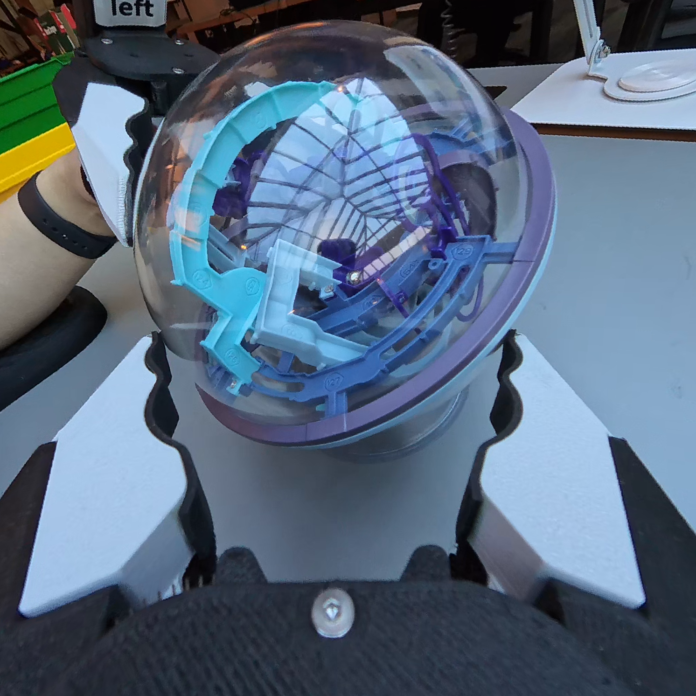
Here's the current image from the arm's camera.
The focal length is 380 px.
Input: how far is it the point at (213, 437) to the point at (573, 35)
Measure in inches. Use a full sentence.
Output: Going straight from the point at (213, 437) to the point at (573, 35) covers 126.4 inches.
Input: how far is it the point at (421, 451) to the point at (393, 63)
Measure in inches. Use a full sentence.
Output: Going straight from the point at (421, 451) to the point at (393, 63) covers 6.4 inches.
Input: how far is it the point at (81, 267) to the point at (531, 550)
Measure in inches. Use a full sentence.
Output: Going straight from the point at (81, 267) to the point at (531, 550) covers 14.6 inches.
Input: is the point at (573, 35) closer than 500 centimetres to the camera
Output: Yep.
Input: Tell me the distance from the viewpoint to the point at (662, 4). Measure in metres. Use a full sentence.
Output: From where the picture was taken, the point at (662, 4) is about 0.858 metres away.
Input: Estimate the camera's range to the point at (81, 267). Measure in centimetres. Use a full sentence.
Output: In this image, the depth of the point at (81, 267) is roughly 31.1 centimetres.
